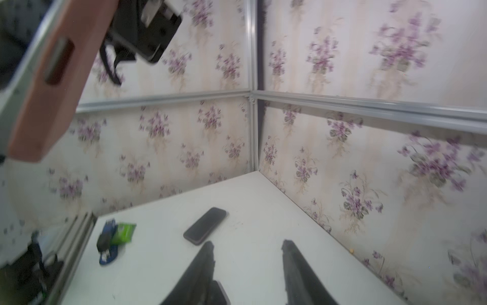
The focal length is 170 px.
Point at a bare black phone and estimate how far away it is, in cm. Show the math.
Location: (205, 225)
Edges: (189, 241), (222, 209)
Size in pixels = sqrt((222 - 189)**2 + (241 - 209)**2) = 46 px
Physical size ~ 15.0 cm
Distance = focal length * physical size / size in pixels = 170 * 15.0 / 46 = 55.4 cm
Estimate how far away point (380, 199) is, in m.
0.450
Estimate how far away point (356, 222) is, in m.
0.506
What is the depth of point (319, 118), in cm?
58.0
